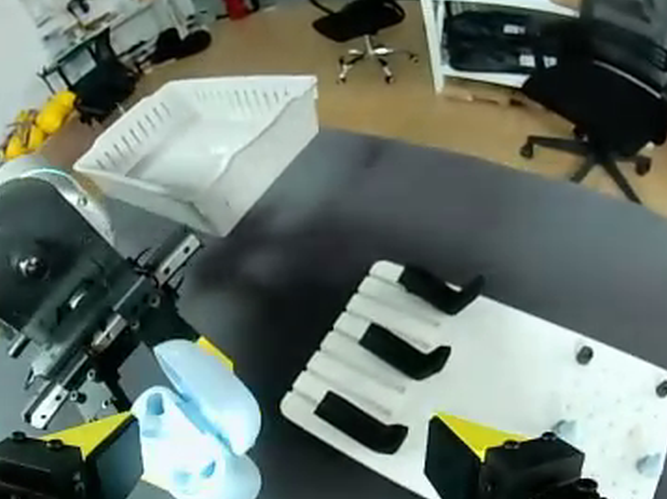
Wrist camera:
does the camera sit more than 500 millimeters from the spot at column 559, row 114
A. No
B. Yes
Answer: B. Yes
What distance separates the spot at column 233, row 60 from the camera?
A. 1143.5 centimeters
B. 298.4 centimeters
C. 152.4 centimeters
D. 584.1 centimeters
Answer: B. 298.4 centimeters
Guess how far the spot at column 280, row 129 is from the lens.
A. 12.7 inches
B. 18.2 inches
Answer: B. 18.2 inches
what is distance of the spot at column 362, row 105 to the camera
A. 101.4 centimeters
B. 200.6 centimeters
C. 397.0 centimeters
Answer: B. 200.6 centimeters
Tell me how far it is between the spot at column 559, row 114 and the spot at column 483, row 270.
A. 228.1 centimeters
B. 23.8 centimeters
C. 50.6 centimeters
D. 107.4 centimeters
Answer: D. 107.4 centimeters
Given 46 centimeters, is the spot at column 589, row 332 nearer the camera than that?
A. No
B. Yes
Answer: B. Yes
